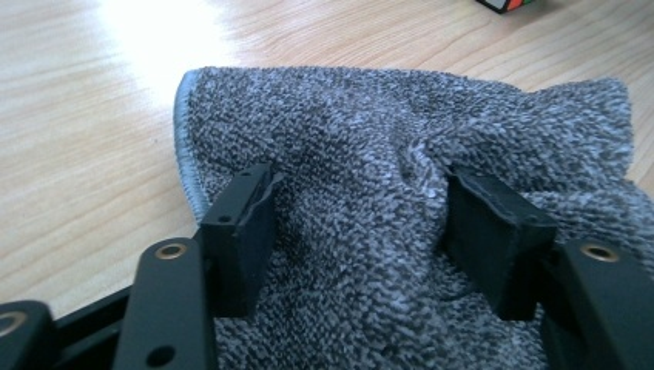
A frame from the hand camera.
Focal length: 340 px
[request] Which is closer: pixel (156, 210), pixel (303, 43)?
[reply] pixel (156, 210)
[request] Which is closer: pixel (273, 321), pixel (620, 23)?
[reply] pixel (273, 321)
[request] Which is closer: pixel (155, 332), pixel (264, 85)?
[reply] pixel (155, 332)
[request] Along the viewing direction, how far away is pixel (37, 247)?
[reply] 4.4 inches
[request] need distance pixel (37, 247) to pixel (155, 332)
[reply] 3.8 inches
